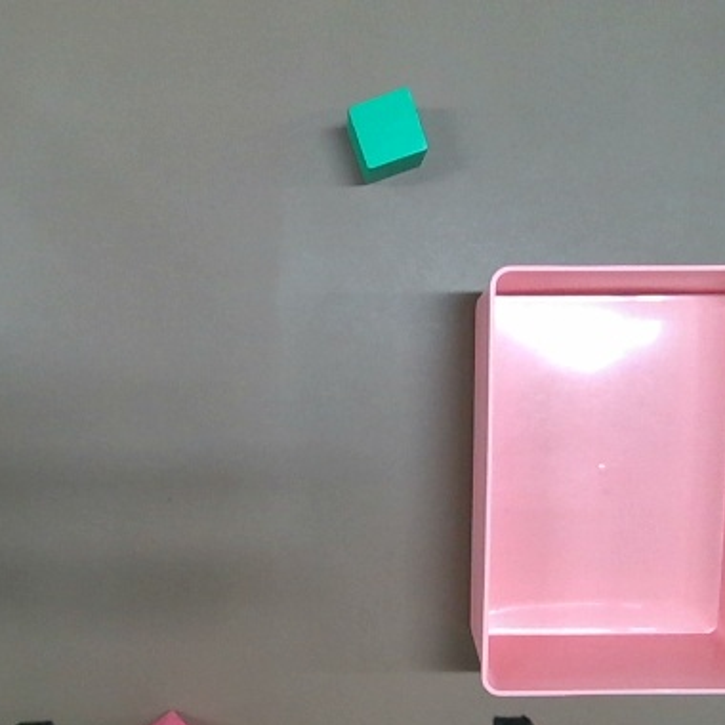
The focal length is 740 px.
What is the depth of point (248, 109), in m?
0.60
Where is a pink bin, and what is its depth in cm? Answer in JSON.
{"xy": [645, 437], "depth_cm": 63.4}
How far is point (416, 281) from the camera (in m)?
0.62
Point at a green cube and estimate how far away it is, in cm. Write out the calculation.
Pixel: (386, 124)
Endpoints: (354, 146), (421, 123)
Size in the image = √((421 − 354)² + (146 − 123)²) = 71 px
Actual size ≈ 5.3 cm
Depth = focal length × actual size ÷ size in the image = 740 × 5.3 ÷ 71 = 55.2 cm
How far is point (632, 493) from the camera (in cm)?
64.1
